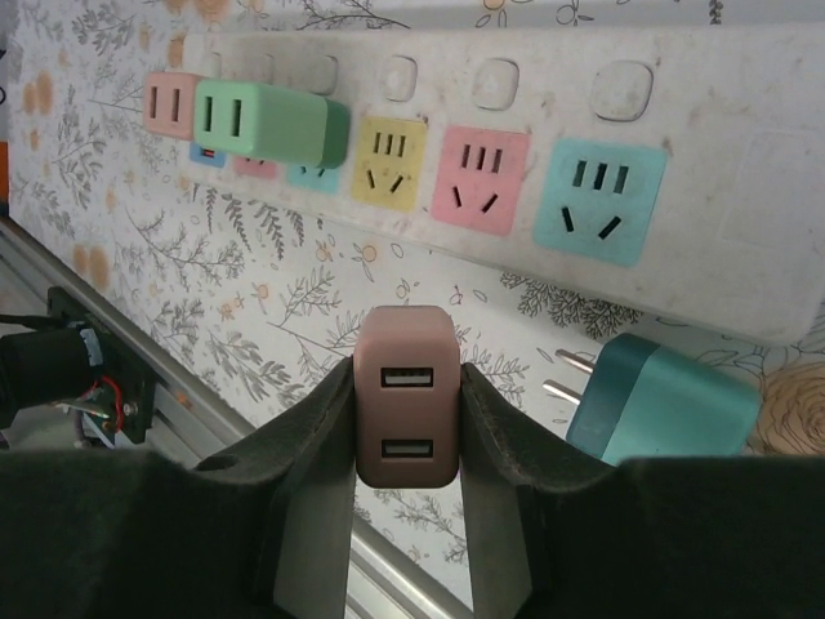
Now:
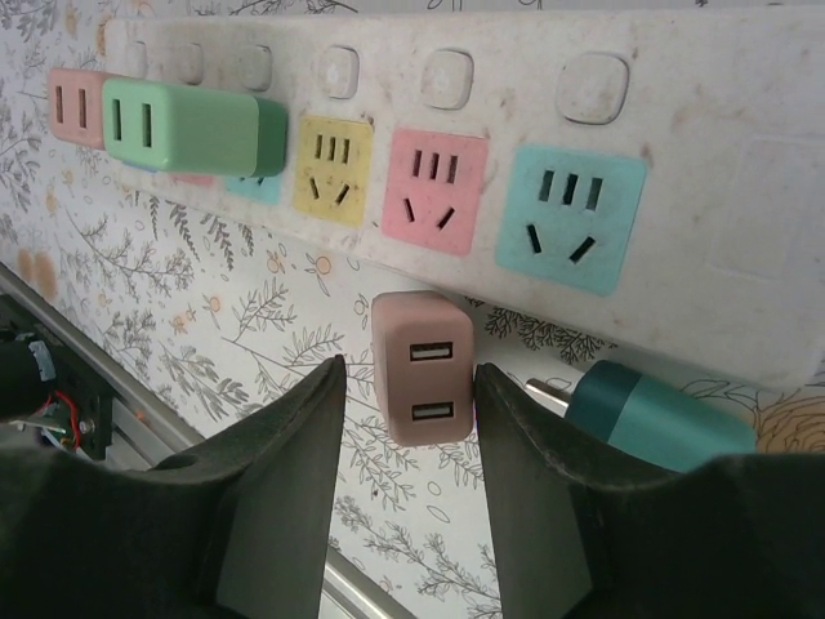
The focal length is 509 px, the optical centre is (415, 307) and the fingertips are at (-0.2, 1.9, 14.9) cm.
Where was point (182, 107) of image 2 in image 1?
[268, 103]
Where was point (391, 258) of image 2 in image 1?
[438, 239]
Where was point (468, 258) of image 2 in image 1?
[508, 237]
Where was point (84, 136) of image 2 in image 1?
[175, 128]
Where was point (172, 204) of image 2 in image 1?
[228, 200]
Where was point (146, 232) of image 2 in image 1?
[201, 226]
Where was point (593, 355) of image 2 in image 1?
[616, 330]
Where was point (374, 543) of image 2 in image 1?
[404, 514]
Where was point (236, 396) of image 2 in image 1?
[278, 377]
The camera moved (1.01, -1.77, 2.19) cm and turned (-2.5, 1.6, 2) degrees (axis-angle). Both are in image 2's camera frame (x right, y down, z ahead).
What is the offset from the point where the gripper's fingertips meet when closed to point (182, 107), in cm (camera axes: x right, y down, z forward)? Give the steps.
In image 1: (268, 103)
Lens distortion: small
Corrected for the turn = (268, 103) rotated by (2.5, -1.6, -2) degrees = (242, 81)
Parallax in x = 242 - 182 = 60 px
Pixels from centre = 242 - 415 = -173 px
Depth = (focal length · move right - pixels from centre · move ahead) / parallax = (509 · 1.01 - (-173) · 2.19) / 60 = (514.09 - (-378.87)) / 60 = 892.96 / 60 = 14.9 cm
Right of the camera = (x - centre x) · depth / focal length = (182 - 415) · 14.9 / 509 = -6.8 cm
Down from the camera = (y - centre y) · depth / focal length = (107 - 307) · 14.9 / 509 = -5.9 cm
From the fingertips = (right, down, depth) - fingertips = (-6.8, -5.9, 14.9) - (-0.2, 1.9, 14.9) = (-6.6, -7.8, 0.0) cm
Would the fingertips close on that exact spot? no
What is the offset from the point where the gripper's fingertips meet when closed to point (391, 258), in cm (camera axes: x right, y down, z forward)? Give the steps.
In image 1: (438, 239)
Lens distortion: small
Corrected for the turn = (438, 239) rotated by (2.5, -1.6, -2) degrees = (421, 216)
Parallax in y = 216 - 258 = -42 px
Pixels from centre = 216 - 307 = -91 px
Depth = (focal length · move down - pixels from centre · move ahead) / parallax = (509 · (-1.77) - (-91) · 2.19) / (-42) = (-900.93 - (-199.29)) / (-42) = -701.64 / (-42) = 16.7 cm
Right of the camera = (x - centre x) · depth / focal length = (391 - 415) · 16.7 / 509 = -0.8 cm
Down from the camera = (y - centre y) · depth / focal length = (258 - 307) · 16.7 / 509 = -1.6 cm
From the fingertips = (right, down, depth) - fingertips = (-0.8, -1.6, 16.7) - (-0.2, 1.9, 14.9) = (-0.6, -3.5, 1.8) cm
Would the fingertips close on that exact spot? no
